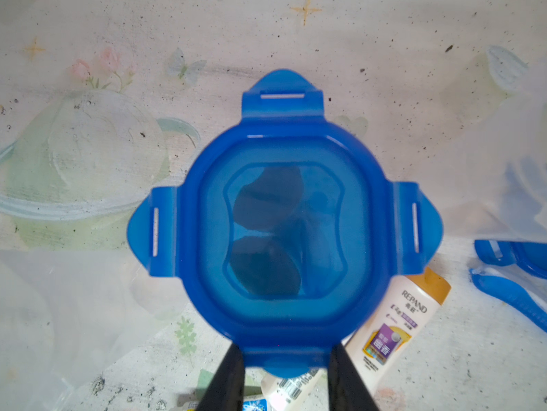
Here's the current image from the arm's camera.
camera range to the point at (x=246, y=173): 9.3 centimeters
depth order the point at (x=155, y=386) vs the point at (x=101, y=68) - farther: The point at (x=101, y=68)
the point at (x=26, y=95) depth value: 29.4 centimeters
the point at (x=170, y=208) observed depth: 9.4 centimeters
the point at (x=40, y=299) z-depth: 26.2 centimeters
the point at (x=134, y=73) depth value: 27.9 centimeters
